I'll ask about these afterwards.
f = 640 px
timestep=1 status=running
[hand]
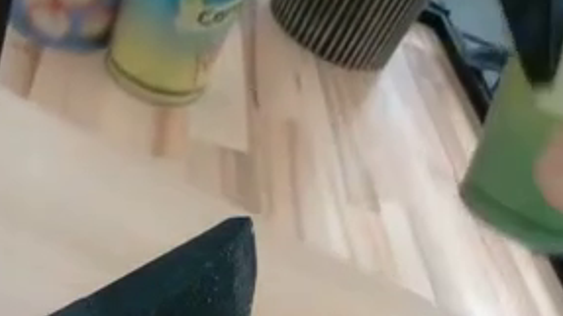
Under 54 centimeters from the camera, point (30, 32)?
Yes.
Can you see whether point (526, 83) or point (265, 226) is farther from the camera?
Point (265, 226).
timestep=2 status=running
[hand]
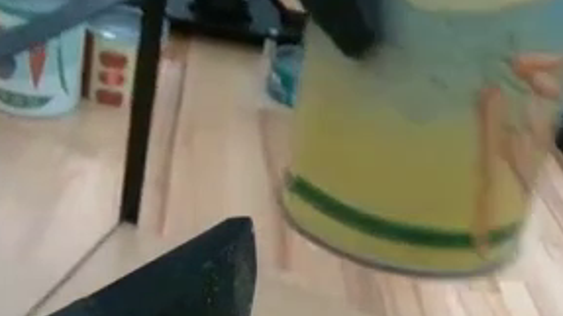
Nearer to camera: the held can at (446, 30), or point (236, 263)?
Point (236, 263).
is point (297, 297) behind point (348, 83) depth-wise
Yes.
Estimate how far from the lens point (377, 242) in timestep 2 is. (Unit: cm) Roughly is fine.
15 centimeters.
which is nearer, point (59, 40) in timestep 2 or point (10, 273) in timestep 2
Point (10, 273) in timestep 2.
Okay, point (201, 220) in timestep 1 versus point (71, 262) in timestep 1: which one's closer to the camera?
Point (71, 262) in timestep 1.
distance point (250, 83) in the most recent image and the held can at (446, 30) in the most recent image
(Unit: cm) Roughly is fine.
48 centimeters.
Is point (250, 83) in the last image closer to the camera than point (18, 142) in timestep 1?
No.
